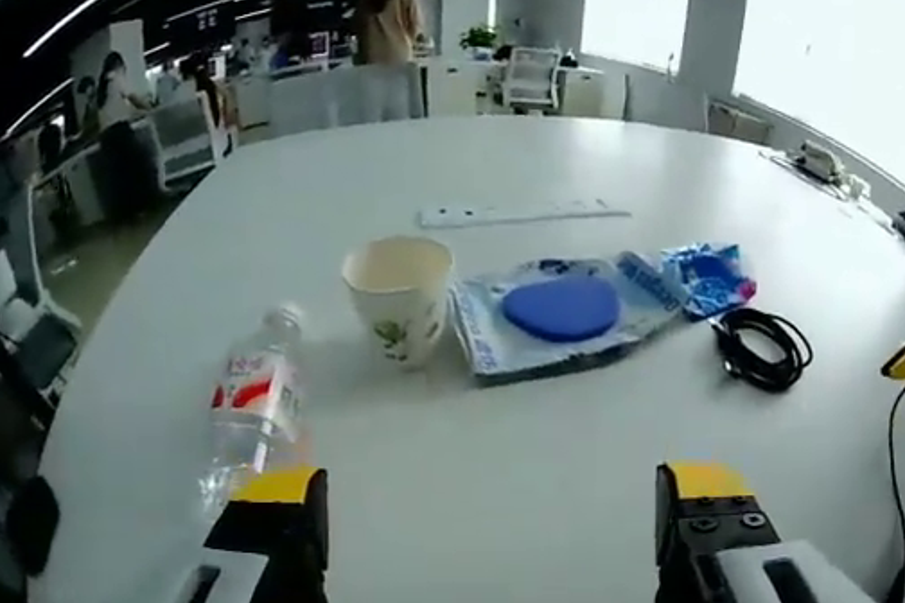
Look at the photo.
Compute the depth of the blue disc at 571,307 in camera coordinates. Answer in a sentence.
The z-distance from the camera to the blue disc at 571,307 is 32.1 centimeters.

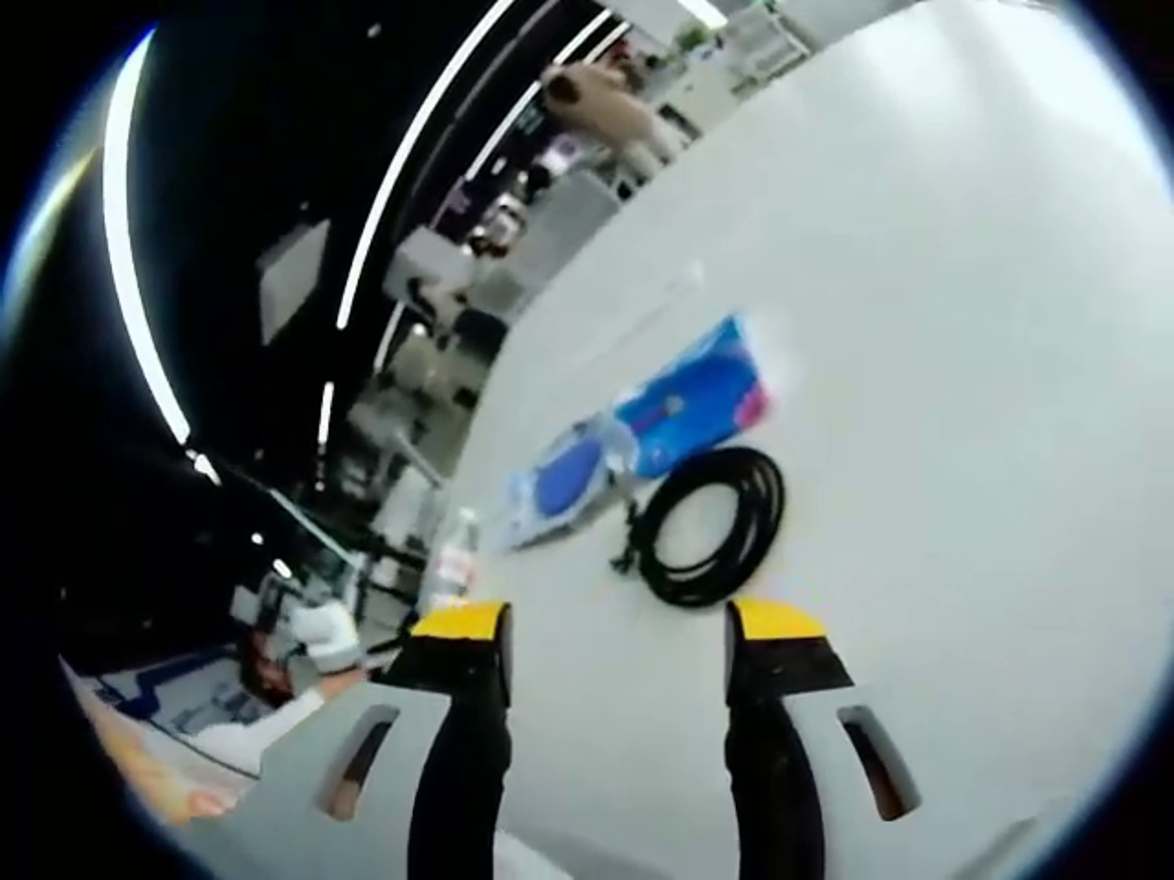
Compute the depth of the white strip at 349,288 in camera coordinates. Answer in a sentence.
The z-distance from the camera to the white strip at 349,288 is 352.2 centimeters.

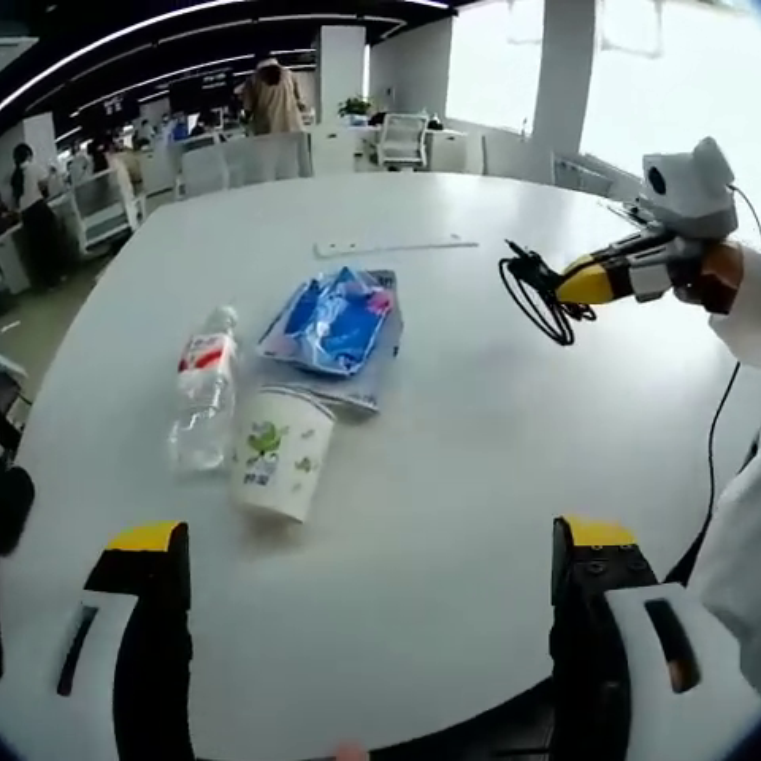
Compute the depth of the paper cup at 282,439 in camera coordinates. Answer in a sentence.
The z-distance from the camera to the paper cup at 282,439 is 20.4 centimeters.

